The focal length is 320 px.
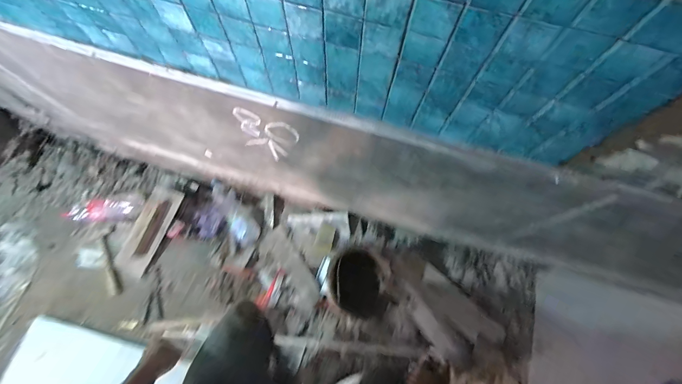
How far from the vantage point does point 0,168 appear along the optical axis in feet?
4.809

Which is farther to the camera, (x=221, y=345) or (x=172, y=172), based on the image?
(x=172, y=172)

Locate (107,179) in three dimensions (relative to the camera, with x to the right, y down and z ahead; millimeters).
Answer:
(-1085, -59, 1487)

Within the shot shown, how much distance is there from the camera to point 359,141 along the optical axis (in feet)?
2.279

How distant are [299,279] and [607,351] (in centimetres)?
115.4

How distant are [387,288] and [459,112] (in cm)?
87.2

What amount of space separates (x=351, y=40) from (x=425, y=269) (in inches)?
39.55

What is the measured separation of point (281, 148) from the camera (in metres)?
0.842

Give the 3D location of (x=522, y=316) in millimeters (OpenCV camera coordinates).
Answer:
(694, 475, 1224)

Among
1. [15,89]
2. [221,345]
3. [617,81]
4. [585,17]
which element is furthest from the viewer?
[15,89]

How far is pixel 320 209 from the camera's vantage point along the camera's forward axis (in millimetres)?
1339

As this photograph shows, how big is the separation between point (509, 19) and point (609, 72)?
0.132m

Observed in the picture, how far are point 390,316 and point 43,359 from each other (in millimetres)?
1347

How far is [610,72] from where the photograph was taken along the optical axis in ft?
1.149

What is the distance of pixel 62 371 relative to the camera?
1.253 m

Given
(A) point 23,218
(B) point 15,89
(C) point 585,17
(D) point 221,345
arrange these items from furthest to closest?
(A) point 23,218
(B) point 15,89
(D) point 221,345
(C) point 585,17

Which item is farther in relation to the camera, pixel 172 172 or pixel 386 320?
pixel 172 172

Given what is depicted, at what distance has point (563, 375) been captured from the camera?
1.258 meters

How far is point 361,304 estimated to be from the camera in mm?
1230

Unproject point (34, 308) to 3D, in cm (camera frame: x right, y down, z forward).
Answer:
(-126.1, 47.8, 131.9)

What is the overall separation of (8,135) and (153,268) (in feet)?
3.142

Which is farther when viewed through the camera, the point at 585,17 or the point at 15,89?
the point at 15,89

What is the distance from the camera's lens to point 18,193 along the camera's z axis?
4.796 feet
